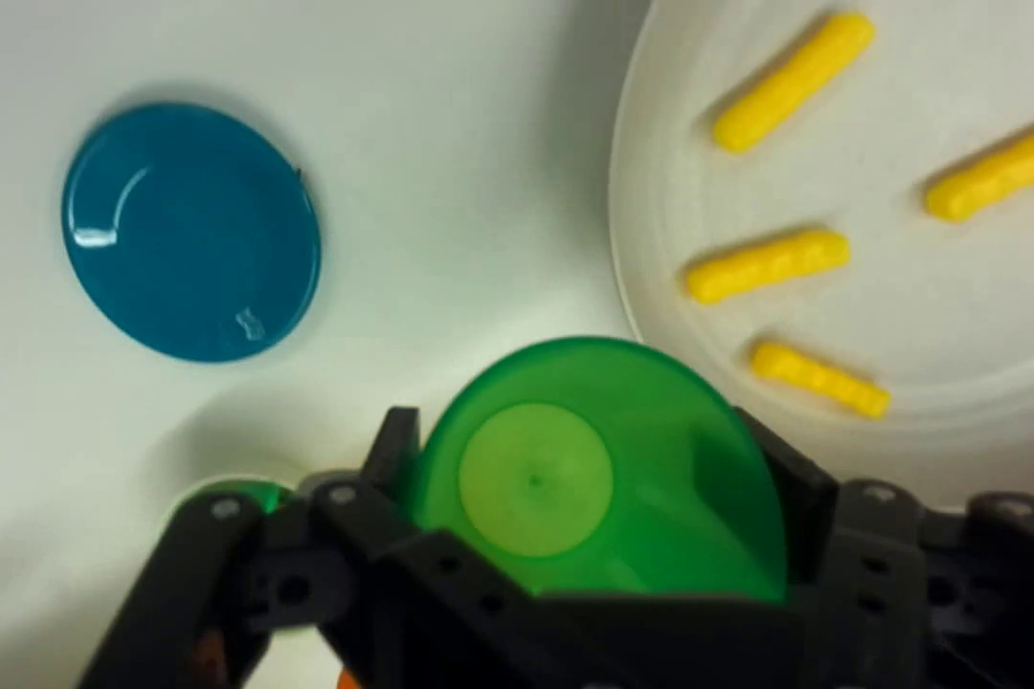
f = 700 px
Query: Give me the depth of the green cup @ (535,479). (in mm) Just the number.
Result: 157
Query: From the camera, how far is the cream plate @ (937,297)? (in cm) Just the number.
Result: 25.4
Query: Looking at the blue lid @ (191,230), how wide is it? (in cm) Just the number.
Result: 9.9
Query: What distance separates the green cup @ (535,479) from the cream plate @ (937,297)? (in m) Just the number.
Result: 0.193
